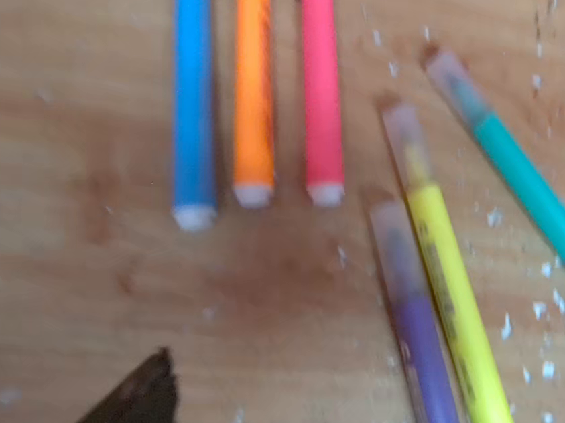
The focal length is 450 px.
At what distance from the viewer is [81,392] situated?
0.600ft

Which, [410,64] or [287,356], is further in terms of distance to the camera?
[410,64]

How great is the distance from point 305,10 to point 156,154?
0.09m

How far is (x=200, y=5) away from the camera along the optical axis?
0.19 m

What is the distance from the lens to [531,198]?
18.9 centimetres

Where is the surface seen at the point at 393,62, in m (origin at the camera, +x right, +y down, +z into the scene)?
(0.054, -0.068, 0.207)

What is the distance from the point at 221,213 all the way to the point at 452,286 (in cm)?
9.6

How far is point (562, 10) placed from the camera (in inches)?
8.52

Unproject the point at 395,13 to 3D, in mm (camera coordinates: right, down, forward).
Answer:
(57, -94, 211)

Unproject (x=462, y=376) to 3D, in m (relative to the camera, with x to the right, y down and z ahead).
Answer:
(0.072, 0.060, 0.180)

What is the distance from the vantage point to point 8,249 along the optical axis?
0.618ft

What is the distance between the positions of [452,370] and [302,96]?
12.5 cm

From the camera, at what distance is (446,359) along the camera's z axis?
0.619ft

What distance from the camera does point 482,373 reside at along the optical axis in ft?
0.57

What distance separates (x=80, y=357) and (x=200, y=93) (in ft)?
0.32

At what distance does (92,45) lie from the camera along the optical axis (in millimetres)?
201

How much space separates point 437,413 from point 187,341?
9.6cm

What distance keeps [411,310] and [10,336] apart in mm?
141

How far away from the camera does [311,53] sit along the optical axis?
7.58 inches
